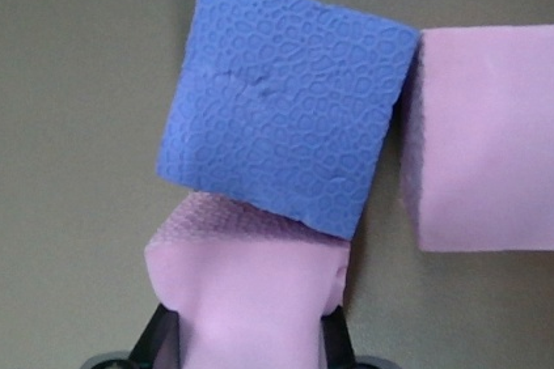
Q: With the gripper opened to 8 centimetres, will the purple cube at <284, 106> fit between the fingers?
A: Yes.
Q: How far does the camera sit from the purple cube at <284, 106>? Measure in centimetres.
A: 13.6 centimetres.
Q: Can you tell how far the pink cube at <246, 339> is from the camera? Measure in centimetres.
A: 14.2 centimetres.
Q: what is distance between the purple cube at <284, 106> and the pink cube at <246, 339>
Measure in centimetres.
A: 6.6 centimetres.
